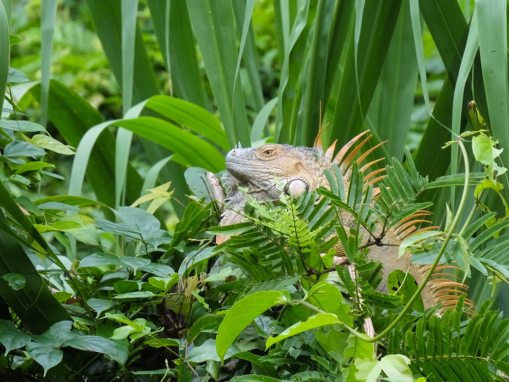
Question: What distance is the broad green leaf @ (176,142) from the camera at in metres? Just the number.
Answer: 1.112

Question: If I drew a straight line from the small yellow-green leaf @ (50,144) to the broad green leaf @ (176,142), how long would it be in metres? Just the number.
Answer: 0.356

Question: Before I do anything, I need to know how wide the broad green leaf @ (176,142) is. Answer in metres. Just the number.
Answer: 0.041

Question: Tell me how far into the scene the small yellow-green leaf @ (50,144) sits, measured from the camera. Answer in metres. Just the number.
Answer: 0.770

